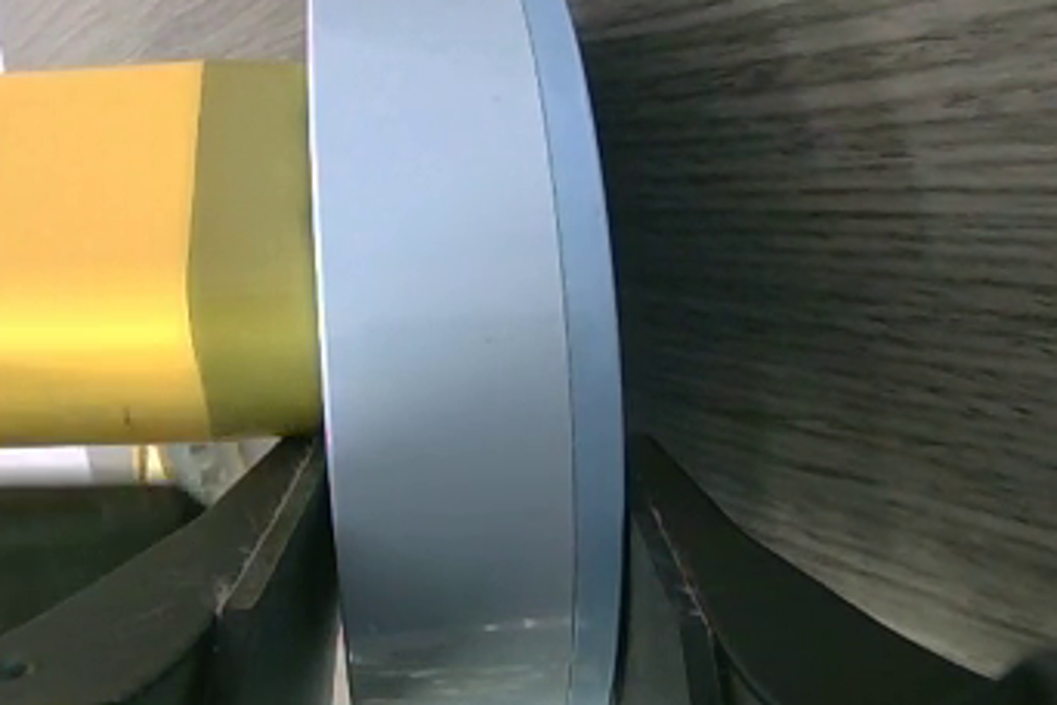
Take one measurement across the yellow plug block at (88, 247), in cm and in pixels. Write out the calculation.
Physical size: about 4.3 cm
Edges: (80, 74), (98, 444)
Apparent size = sqrt((98 - 80)^2 + (444 - 74)^2) = 370 px
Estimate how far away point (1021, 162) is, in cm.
11.5
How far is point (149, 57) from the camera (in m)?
0.420
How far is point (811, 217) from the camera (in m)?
0.143
